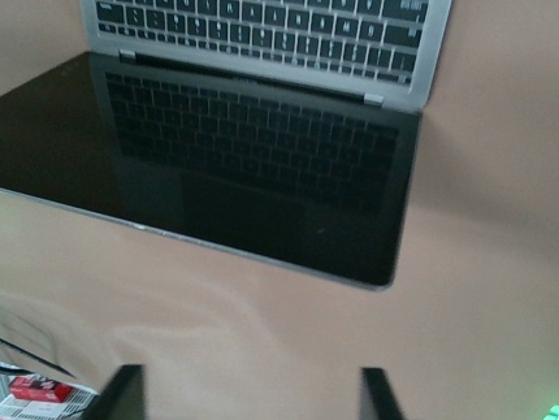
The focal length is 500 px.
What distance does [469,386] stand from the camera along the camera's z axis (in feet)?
1.775

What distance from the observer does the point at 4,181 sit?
0.969ft

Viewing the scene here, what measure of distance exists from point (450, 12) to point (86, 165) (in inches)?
10.82

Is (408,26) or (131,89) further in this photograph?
(131,89)

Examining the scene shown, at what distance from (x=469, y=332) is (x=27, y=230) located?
0.523 metres

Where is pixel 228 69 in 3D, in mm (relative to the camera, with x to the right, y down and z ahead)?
(-44, -119, 426)

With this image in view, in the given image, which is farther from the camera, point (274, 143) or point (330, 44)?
point (330, 44)

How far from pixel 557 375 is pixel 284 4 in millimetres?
441

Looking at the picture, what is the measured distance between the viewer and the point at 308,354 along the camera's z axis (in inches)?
23.06

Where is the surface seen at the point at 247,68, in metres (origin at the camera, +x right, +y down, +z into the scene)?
(-0.027, -0.119, 0.420)

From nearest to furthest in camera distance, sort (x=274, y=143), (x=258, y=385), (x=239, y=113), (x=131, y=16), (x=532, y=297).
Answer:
(x=274, y=143)
(x=239, y=113)
(x=131, y=16)
(x=532, y=297)
(x=258, y=385)

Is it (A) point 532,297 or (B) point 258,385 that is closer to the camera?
(A) point 532,297

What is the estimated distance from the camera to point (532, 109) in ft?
1.242

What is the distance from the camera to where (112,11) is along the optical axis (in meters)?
0.428

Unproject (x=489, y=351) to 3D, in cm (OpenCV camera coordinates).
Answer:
(21.4, 14.4, 50.9)

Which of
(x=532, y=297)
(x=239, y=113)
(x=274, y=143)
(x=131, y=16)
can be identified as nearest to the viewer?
(x=274, y=143)

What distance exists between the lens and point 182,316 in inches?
24.27

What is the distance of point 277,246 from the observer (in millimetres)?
267

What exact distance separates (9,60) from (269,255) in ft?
1.275

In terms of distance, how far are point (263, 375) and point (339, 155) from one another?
1.250 ft

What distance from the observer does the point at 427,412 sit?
1.902 feet

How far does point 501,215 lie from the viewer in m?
0.430

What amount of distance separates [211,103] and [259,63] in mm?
59
